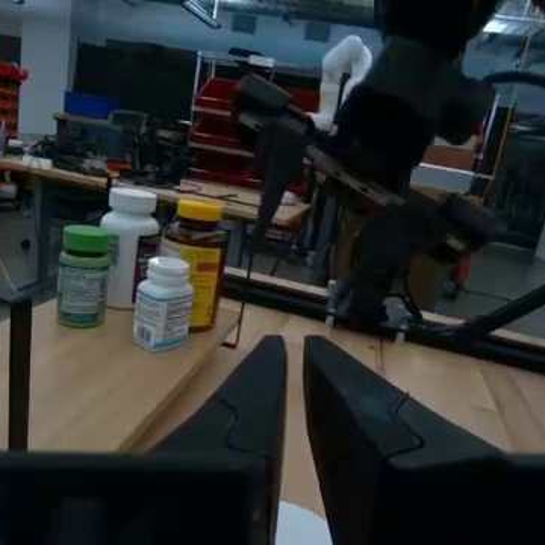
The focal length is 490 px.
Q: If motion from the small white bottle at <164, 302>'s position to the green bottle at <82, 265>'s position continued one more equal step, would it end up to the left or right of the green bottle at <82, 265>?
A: left
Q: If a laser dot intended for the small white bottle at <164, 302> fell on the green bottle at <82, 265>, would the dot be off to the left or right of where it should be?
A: left
